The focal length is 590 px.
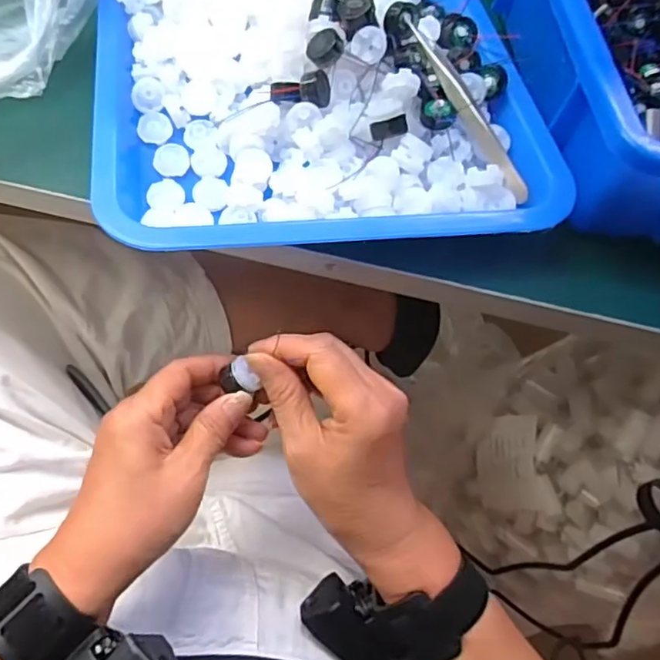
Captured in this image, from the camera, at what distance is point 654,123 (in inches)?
14.13

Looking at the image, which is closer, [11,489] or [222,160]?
[222,160]

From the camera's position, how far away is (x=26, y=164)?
0.357m

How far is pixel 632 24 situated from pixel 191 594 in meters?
0.478

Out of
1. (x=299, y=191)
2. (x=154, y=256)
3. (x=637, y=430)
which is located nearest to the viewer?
(x=299, y=191)

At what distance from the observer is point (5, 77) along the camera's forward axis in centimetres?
29.3

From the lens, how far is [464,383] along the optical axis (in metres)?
0.687

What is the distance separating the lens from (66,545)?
0.869 ft

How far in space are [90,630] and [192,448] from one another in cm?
9.6

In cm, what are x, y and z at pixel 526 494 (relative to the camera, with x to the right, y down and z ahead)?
(19.5, 16.7, 64.2)

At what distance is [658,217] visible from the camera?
0.344 m

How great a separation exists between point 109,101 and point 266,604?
1.027 ft

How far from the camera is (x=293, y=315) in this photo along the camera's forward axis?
537 millimetres

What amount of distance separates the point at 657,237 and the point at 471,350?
33.4cm

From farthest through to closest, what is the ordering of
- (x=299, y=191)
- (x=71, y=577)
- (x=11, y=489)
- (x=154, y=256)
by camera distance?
(x=154, y=256) → (x=11, y=489) → (x=299, y=191) → (x=71, y=577)

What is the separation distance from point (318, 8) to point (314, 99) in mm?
68

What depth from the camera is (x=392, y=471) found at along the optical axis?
31.0cm

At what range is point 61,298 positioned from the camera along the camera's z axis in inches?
17.16

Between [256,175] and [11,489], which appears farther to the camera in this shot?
[11,489]

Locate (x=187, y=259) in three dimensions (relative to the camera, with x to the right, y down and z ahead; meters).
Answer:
(-0.126, -0.062, 0.500)

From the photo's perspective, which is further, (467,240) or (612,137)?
(467,240)

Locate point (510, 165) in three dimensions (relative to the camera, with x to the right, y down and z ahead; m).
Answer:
(0.099, -0.093, 0.347)

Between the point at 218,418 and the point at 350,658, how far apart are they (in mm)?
160
